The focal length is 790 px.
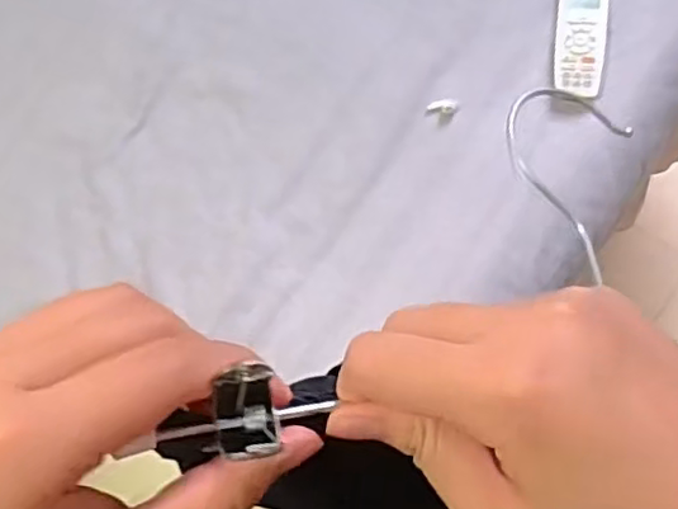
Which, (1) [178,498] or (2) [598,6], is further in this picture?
(2) [598,6]

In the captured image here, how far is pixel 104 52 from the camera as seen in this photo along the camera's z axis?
37.69 inches

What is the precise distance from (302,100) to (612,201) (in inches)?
14.09

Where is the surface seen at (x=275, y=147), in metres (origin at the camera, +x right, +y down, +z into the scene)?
(-0.067, -0.116, 0.881)

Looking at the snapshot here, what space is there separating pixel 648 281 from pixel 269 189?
2.375 ft

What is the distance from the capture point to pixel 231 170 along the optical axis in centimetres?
88.9

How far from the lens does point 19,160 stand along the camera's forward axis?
931mm

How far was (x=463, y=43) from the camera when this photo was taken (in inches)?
33.77

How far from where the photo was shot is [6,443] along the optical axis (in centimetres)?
17.0

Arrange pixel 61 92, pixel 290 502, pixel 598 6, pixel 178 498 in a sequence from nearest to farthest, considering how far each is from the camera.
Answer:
pixel 178 498
pixel 290 502
pixel 598 6
pixel 61 92

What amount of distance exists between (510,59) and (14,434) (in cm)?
75.8

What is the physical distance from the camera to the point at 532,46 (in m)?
0.842

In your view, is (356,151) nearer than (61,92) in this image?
Yes

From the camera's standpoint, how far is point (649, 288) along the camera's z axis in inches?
50.03

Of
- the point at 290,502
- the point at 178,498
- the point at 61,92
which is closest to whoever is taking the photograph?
the point at 178,498

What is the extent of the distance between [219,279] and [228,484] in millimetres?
664

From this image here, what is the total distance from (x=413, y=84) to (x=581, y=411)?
2.336 ft

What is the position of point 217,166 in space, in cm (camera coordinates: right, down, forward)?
(-13.2, -9.6, 89.3)

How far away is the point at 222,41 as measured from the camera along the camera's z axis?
932mm

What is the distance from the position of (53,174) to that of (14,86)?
0.127 meters

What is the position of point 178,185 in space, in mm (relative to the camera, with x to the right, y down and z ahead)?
(-176, -75, 898)

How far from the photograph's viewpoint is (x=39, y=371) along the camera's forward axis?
18.7 centimetres
